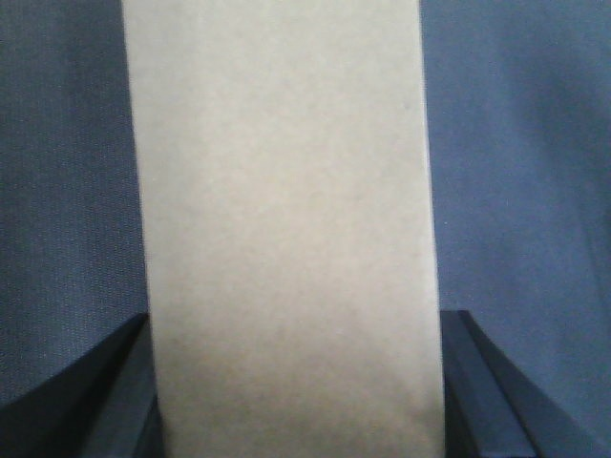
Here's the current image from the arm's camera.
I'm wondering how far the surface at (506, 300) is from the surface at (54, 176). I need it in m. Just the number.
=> 0.348
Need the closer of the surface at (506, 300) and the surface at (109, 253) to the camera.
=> surface at (109, 253)
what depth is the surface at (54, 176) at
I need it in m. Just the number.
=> 0.290
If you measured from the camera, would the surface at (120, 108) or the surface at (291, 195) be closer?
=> surface at (291, 195)
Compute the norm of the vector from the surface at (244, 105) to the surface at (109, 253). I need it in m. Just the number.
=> 0.245
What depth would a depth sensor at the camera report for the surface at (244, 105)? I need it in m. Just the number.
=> 0.077
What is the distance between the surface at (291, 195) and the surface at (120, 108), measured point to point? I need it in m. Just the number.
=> 0.270
